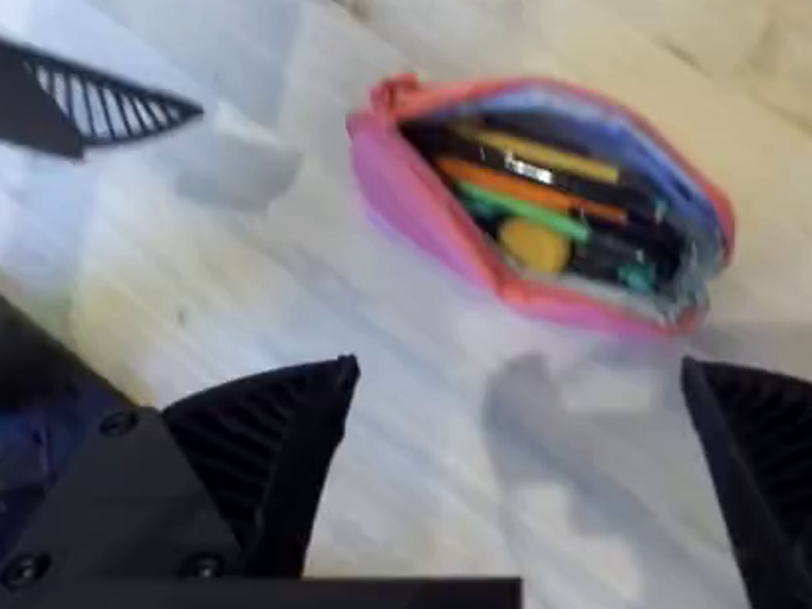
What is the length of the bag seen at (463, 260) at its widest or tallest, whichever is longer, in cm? 20.1 centimeters
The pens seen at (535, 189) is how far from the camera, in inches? 15.9 inches
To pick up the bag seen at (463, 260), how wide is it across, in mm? 109 millimeters
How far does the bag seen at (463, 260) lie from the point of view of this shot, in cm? 37.6 centimeters
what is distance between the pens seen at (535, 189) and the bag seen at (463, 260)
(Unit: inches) 2.4 inches
